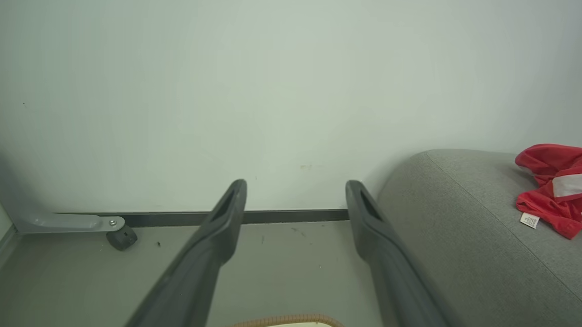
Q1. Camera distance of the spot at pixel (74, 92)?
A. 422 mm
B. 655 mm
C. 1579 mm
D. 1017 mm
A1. A

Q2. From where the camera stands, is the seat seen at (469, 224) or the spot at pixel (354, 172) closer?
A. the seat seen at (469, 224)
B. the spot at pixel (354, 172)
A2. A

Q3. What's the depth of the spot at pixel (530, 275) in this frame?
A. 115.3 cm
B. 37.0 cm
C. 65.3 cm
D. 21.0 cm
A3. B

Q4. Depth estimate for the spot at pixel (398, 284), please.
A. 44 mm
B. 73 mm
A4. B

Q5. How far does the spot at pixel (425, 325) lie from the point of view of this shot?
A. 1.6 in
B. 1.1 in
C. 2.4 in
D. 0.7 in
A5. C

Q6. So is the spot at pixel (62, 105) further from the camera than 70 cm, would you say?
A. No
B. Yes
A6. A

